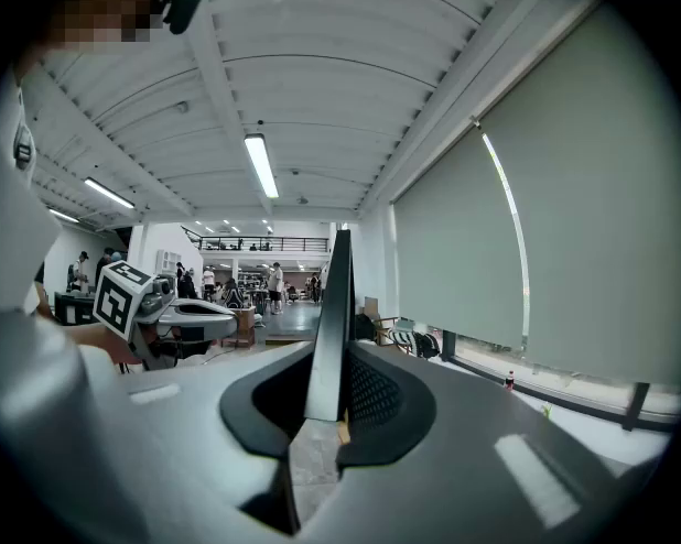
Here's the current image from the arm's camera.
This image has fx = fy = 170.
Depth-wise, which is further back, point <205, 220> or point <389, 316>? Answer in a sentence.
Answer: Between point <205, 220> and point <389, 316>, the greater distance from the camera belongs to point <205, 220>.
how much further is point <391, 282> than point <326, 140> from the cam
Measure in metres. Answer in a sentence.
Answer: Relative to the camera, point <391, 282> is deeper than point <326, 140> by 0.86 m.
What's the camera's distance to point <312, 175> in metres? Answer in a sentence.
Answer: The picture puts point <312, 175> at a depth of 2.38 m.
